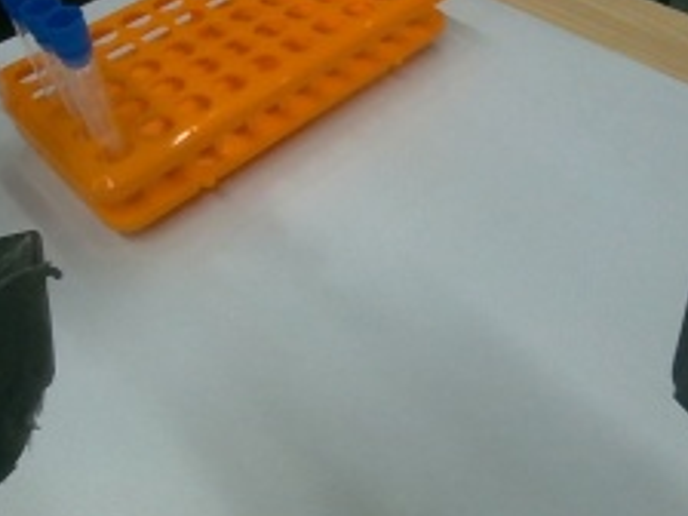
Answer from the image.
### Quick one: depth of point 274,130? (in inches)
13.6

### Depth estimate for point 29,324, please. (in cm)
7.7

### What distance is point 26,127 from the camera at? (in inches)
12.6

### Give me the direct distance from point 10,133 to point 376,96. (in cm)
21.9

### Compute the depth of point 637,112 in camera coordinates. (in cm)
36.8

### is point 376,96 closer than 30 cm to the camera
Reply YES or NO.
NO

